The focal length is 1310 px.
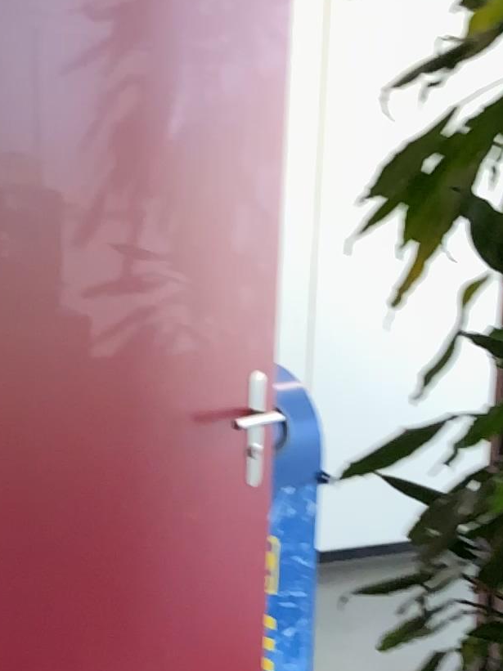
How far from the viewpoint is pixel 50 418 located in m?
2.17

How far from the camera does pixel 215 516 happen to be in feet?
8.36

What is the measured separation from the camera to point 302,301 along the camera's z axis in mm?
4731

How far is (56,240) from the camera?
213 cm

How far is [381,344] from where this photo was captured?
186 inches

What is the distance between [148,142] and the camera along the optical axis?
7.46 feet

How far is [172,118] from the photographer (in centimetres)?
232
